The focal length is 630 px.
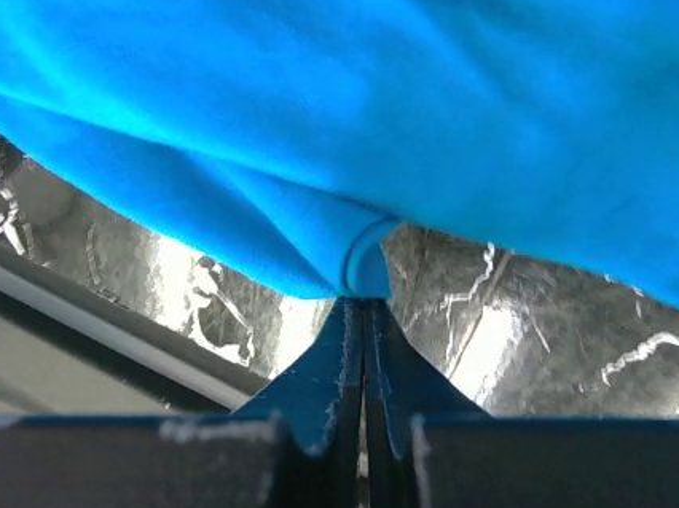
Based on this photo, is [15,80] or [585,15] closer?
[585,15]

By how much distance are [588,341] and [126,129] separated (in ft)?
0.400

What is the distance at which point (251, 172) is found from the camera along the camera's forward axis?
0.145 meters

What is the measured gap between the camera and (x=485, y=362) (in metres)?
0.170

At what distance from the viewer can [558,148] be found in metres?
0.119

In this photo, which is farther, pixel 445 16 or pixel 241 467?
pixel 445 16

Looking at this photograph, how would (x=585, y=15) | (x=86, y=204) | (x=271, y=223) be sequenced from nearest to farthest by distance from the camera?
(x=585, y=15) → (x=271, y=223) → (x=86, y=204)

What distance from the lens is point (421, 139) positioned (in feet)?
0.416

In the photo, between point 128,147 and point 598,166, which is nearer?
point 598,166

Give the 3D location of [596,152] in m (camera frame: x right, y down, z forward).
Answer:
(0.050, -0.020, 0.117)

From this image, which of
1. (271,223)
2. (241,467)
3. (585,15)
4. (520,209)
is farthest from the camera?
(271,223)

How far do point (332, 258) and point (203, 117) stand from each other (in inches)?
1.65

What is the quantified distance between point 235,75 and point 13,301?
0.596ft

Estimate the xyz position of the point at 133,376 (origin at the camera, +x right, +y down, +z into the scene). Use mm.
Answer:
(-81, 48, 251)

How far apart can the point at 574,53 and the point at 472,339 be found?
83mm

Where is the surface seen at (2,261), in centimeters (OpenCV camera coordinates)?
(-13.0, 0.3, 24.6)

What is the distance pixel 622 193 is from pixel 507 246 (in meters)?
0.027

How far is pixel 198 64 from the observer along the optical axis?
0.436 ft

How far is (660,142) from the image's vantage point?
11.3 centimetres

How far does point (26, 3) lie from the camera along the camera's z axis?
0.139 m

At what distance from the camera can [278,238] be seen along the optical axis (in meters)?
0.151

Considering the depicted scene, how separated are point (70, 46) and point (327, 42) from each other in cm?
5.9

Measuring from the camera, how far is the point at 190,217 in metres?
0.157
